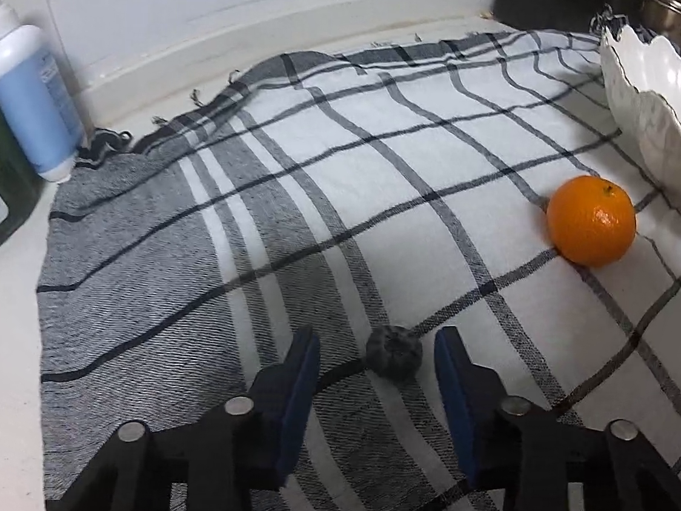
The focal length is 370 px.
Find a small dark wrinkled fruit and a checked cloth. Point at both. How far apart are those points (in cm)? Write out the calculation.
Small dark wrinkled fruit: pixel (393, 352), depth ≈ 13.2 cm
Checked cloth: pixel (319, 206), depth ≈ 19.8 cm
Difference in the image plane ≈ 7.0 cm
Depth difference = 19.8 − 13.2 = 6.6 cm
Total distance = √(difference in the image plane² + depth difference²) = √(7.0² + 6.6²) = 9.6 cm
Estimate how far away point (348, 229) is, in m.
0.187
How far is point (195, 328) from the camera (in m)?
0.151
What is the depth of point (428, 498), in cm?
10.7
